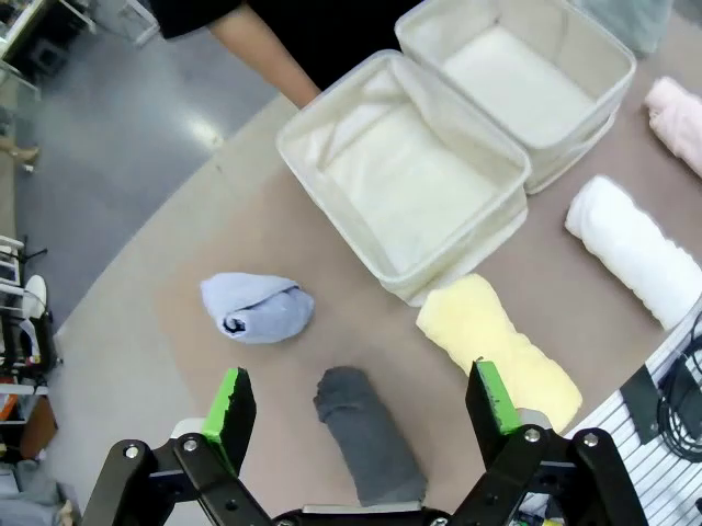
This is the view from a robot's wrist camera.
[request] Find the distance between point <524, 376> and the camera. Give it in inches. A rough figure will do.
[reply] 16 inches
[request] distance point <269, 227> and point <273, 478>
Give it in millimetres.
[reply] 406 millimetres
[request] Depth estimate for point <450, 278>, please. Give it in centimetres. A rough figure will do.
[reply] 52 centimetres
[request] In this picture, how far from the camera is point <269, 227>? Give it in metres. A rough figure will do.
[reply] 0.64 metres
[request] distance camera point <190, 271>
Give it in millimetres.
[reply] 683 millimetres
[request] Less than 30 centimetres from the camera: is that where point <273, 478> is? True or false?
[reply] false
